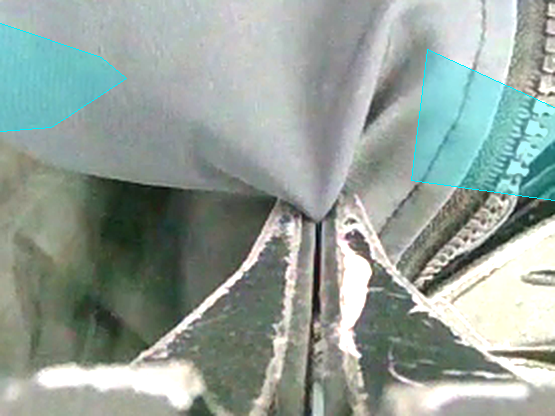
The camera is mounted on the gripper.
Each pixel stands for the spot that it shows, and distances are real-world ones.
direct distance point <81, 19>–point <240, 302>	7.6 centimetres
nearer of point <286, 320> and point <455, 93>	point <286, 320>
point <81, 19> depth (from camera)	15.4 centimetres
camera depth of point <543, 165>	19.9 centimetres
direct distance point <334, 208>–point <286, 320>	4.5 centimetres
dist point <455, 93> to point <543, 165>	6.3 centimetres
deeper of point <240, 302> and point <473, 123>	point <473, 123>
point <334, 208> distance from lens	13.7 centimetres
